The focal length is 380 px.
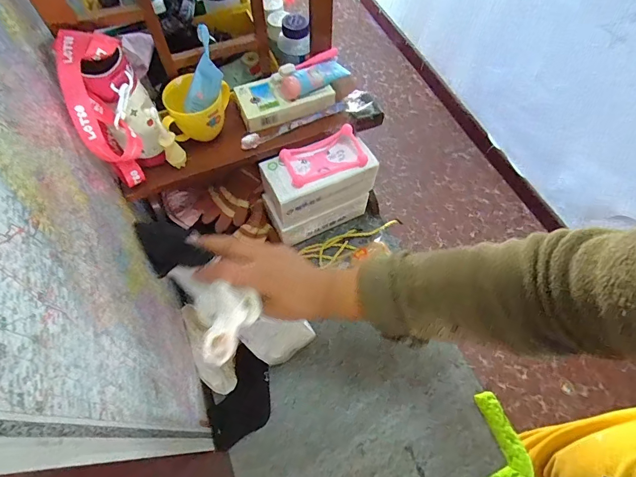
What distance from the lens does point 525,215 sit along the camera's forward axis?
1.462 metres

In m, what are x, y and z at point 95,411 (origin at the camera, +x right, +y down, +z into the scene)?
(-0.160, 0.124, 0.270)

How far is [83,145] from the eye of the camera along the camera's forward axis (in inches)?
17.74

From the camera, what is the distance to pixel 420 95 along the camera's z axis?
6.070ft

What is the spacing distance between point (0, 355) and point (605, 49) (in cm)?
141.1

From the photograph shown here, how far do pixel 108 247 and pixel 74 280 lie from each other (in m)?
0.110

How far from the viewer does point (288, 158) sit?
61.9 cm

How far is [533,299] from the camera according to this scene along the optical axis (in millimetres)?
321

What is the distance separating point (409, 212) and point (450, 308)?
1.182 m

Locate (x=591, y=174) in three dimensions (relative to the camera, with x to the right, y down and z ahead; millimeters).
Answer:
(938, -219, 1287)

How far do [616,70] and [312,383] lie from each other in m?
1.181

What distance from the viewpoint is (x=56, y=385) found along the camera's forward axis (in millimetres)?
234

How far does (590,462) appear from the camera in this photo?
24.02 inches

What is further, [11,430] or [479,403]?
[479,403]

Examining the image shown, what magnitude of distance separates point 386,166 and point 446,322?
1339 millimetres

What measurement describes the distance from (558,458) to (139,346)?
28.76 inches

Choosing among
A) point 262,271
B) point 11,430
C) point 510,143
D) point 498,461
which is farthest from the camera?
point 510,143

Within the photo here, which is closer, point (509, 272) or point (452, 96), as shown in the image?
point (509, 272)

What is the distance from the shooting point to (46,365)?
232mm

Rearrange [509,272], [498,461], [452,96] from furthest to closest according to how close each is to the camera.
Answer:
[452,96] > [498,461] > [509,272]

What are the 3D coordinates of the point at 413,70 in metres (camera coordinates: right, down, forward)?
(0.505, -0.891, 1.990)

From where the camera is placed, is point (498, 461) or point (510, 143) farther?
point (510, 143)

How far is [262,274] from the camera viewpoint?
40.3 cm
